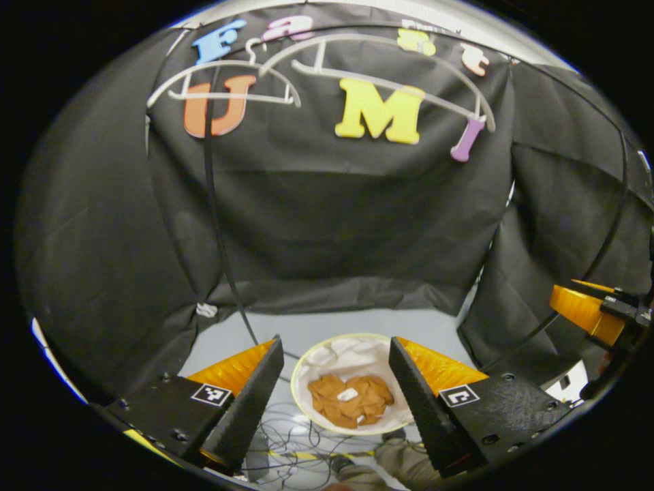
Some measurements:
In the real scene, the surface at (x=389, y=329) and the surface at (x=268, y=232) are separated by 80 cm, point to point.
In the depth comparison of the surface at (x=389, y=329) and the surface at (x=526, y=248), the closer one is the surface at (x=526, y=248).
The surface at (x=520, y=286) sits 61 cm from the camera.
Seen from the camera, the surface at (x=396, y=185) lies at a depth of 75 cm.
In the real scene, the surface at (x=396, y=185) and the surface at (x=444, y=303) are separated by 82 cm, point to point.
The direct distance between the surface at (x=526, y=248) and the surface at (x=290, y=226) works out to 100 cm.
Of the two, the surface at (x=444, y=303) and the surface at (x=268, y=232), the farther is the surface at (x=444, y=303).
